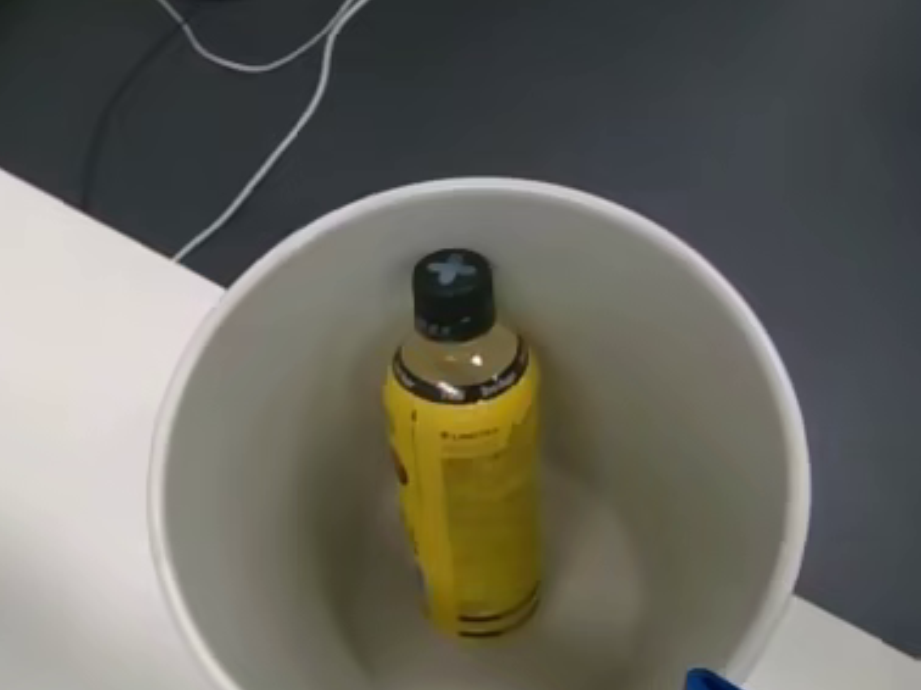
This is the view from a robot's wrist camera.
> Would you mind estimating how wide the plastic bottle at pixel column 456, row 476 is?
I'd estimate 6.1 cm.
